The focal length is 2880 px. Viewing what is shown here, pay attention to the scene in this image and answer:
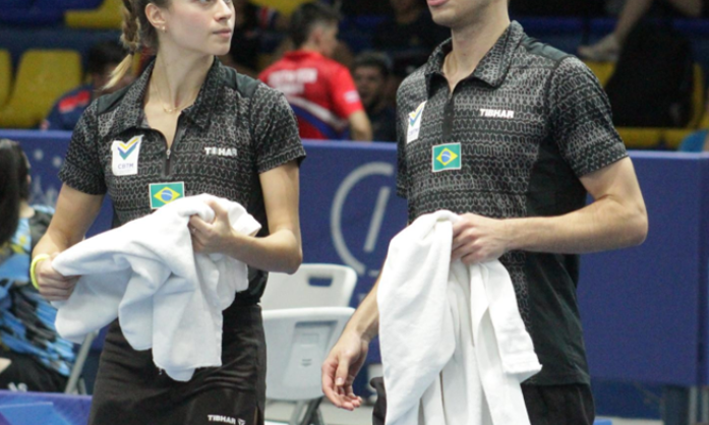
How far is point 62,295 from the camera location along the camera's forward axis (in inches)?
225

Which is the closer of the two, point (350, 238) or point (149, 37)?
point (149, 37)

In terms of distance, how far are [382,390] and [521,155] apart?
59 cm

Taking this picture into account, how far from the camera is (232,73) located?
6126mm

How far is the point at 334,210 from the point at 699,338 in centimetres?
206

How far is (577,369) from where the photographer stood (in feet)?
17.3

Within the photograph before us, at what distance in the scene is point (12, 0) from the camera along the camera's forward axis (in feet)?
69.8

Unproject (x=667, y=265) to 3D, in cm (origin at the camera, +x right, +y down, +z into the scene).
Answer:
(119, 20, 1098)

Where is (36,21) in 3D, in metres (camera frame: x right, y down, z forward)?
(-2.31, -1.38, 20.79)

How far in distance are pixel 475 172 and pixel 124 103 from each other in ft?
3.64

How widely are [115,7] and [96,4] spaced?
0.87 metres

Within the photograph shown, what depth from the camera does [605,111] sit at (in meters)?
5.21

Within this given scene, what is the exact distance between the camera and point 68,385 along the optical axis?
10.8 meters

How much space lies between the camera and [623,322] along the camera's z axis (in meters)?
11.2

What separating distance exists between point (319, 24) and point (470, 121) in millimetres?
9312

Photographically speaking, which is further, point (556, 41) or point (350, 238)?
point (556, 41)

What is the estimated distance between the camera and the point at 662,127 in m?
16.0

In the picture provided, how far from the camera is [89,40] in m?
20.4

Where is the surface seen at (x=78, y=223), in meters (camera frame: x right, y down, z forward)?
(-0.59, 0.02, 6.18)

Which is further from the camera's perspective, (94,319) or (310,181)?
(310,181)

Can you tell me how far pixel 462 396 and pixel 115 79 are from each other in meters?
1.46

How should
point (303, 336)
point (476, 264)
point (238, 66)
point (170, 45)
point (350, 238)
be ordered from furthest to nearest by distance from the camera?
point (238, 66)
point (350, 238)
point (303, 336)
point (170, 45)
point (476, 264)

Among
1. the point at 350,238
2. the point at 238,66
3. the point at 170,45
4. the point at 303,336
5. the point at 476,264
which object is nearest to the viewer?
the point at 476,264
